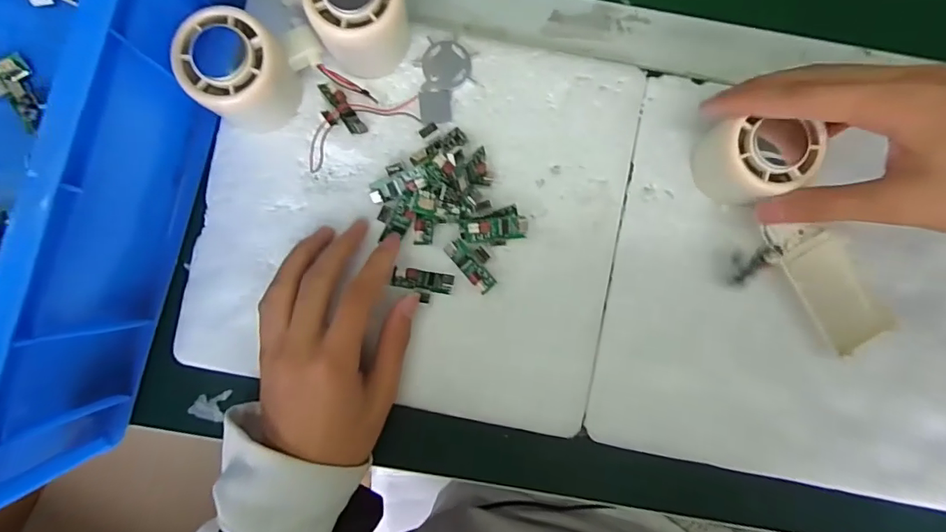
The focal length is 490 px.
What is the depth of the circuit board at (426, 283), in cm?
31.3
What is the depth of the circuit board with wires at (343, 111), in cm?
31.5
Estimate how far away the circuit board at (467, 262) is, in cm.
31.6
